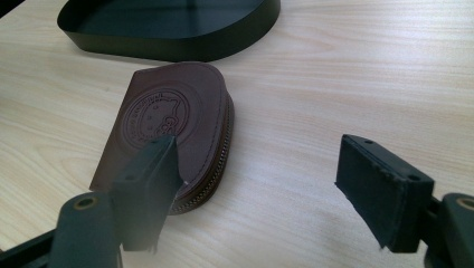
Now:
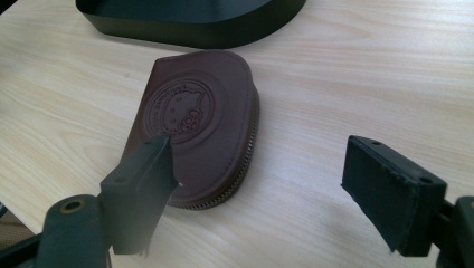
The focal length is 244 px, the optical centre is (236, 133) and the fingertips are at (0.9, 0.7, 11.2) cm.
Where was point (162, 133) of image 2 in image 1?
[139, 140]
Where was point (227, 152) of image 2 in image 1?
[201, 154]
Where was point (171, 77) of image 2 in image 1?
[149, 87]
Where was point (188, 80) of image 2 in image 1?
[165, 89]
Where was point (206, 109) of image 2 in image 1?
[181, 116]
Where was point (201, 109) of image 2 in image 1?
[177, 116]
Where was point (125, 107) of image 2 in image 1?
[104, 119]
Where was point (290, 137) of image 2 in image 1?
[263, 142]
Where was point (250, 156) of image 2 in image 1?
[225, 159]
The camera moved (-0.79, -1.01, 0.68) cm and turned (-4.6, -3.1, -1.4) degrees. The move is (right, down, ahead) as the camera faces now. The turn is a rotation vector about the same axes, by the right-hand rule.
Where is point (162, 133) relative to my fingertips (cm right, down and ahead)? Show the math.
Match in image 1: (139, 140)
Lens distortion: small
Corrected for the turn = (139, 140) rotated by (4.6, 3.1, 1.4) degrees = (154, 118)
Parallax in y = 118 - 133 = -15 px
Pixels from centre = 118 - 133 = -15 px
Depth = (focal length * move down - pixels from centre * move ahead) / parallax = (244 * (-1.01) - (-15) * 0.68) / (-15) = (-246.44 - (-10.2)) / (-15) = -236.24 / (-15) = 15.7 cm
Right of the camera = (x - centre x) * depth / focal length = (162 - 236) * 15.7 / 244 = -4.8 cm
Down from the camera = (y - centre y) * depth / focal length = (133 - 133) * 15.7 / 244 = 0.0 cm
Offset = (right, down, depth) - fingertips = (-4.8, 0.0, 15.7) - (0.9, 0.7, 11.2) = (-5.7, -0.7, 4.5) cm
Between the fingers? no
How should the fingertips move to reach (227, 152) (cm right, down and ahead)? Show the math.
Match in image 1: (201, 154)
Lens distortion: small
Corrected for the turn = (201, 154) rotated by (4.6, 3.1, 1.4) degrees = (214, 134)
Parallax in y = 134 - 152 = -18 px
Pixels from centre = 134 - 133 = 1 px
Depth = (focal length * move down - pixels from centre * move ahead) / parallax = (244 * (-1.01) - 1 * 0.68) / (-18) = (-246.44 - 0.68) / (-18) = -247.12 / (-18) = 13.7 cm
Right of the camera = (x - centre x) * depth / focal length = (227 - 236) * 13.7 / 244 = -0.5 cm
Down from the camera = (y - centre y) * depth / focal length = (152 - 133) * 13.7 / 244 = 1.1 cm
Offset = (right, down, depth) - fingertips = (-0.5, 1.1, 13.7) - (0.9, 0.7, 11.2) = (-1.4, 0.4, 2.5) cm
Between the fingers? no
